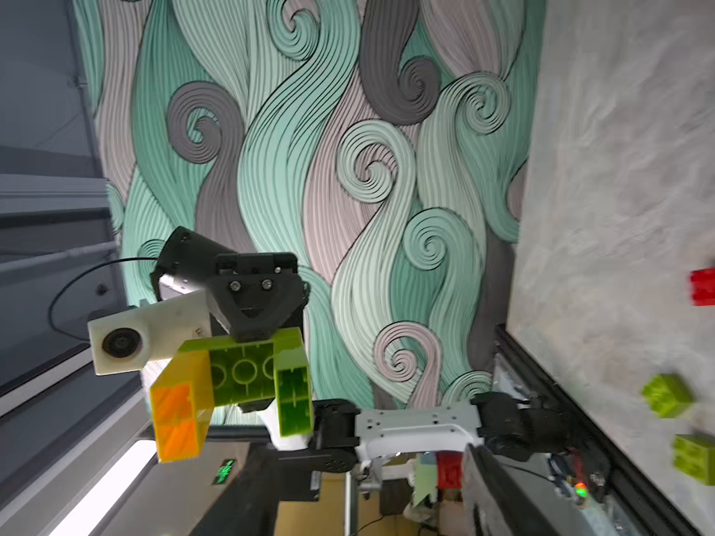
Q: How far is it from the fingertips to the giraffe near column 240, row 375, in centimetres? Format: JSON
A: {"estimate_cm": 9.6}
